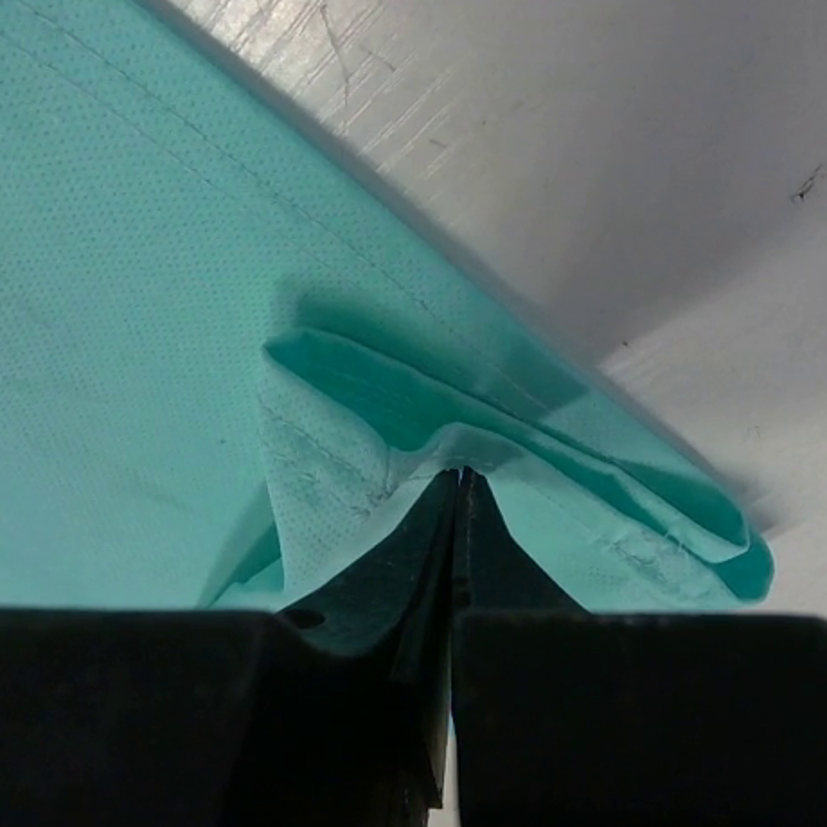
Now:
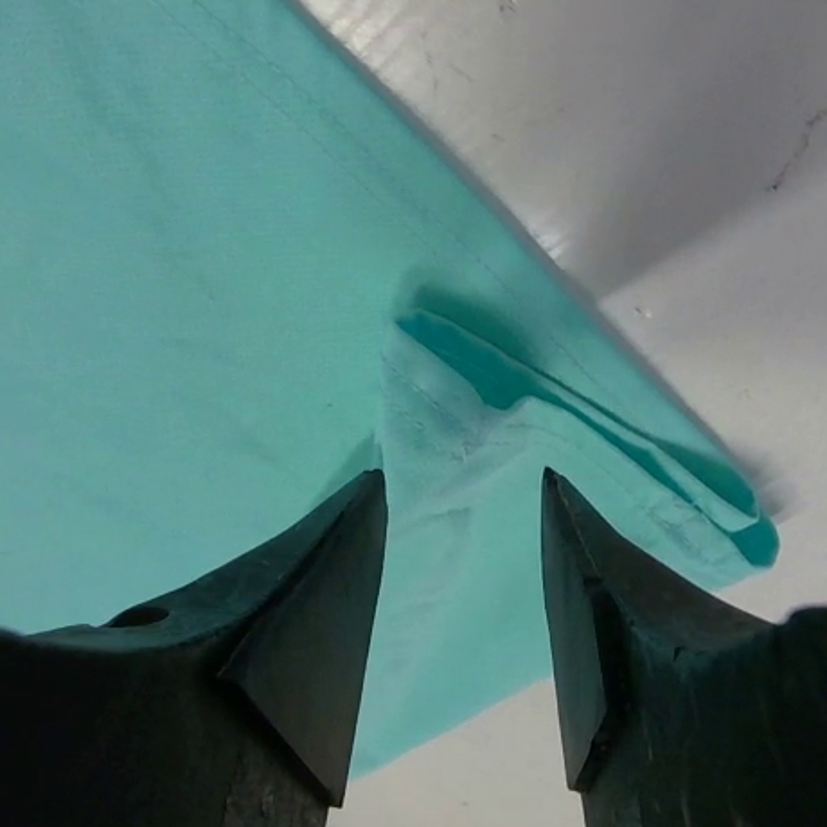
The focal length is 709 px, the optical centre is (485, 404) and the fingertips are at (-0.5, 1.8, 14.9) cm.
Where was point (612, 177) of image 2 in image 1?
[589, 187]
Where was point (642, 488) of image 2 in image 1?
[606, 521]
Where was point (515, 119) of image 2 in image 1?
[458, 119]
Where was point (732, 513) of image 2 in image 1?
[716, 542]
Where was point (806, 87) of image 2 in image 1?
out of view
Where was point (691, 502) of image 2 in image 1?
[664, 533]
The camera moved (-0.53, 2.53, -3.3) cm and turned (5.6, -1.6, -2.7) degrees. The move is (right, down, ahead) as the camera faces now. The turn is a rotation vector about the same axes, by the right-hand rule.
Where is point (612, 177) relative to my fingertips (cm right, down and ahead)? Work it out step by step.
Same point in image 1: (589, 187)
Lens distortion: small
With the camera's turn undone = (589, 187) rotated by (-5.6, 1.6, 2.7) degrees = (615, 265)
Shift in y = 265 − 177 = 88 px
Pixels from centre = 265 − 404 = -139 px
Depth = (focal length × move down − pixels from centre × move ahead) / shift = (709 × 2.53 − (-139) × (-3.3)) / 88 = (1793.77 − 458.7) / 88 = 1335.07 / 88 = 15.2 cm
Right of the camera = (x − centre x) × depth / focal length = (612 − 485) × 15.2 / 709 = 2.7 cm
Down from the camera = (y − centre y) × depth / focal length = (177 − 404) × 15.2 / 709 = -4.9 cm
Offset = (right, down, depth) − fingertips = (2.7, -4.9, 15.2) − (-0.5, 1.8, 14.9) = (3.2, -6.7, 0.3) cm
Between the fingers? no
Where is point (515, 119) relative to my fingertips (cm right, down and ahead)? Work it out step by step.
Same point in image 1: (458, 119)
Lens distortion: small
With the camera's turn undone = (458, 119) rotated by (-5.6, 1.6, 2.7) degrees = (490, 196)
Shift in y = 196 − 119 = 77 px
Pixels from centre = 196 − 404 = -208 px
Depth = (focal length × move down − pixels from centre × move ahead) / shift = (709 × 2.53 − (-208) × (-3.3)) / 77 = (1793.77 − 686.4) / 77 = 1107.37 / 77 = 14.4 cm
Right of the camera = (x − centre x) × depth / focal length = (515 − 485) × 14.4 / 709 = 0.6 cm
Down from the camera = (y − centre y) × depth / focal length = (119 − 404) × 14.4 / 709 = -5.8 cm
Offset = (right, down, depth) − fingertips = (0.6, -5.8, 14.4) − (-0.5, 1.8, 14.9) = (1.1, -7.6, -0.5) cm
Between the fingers? no
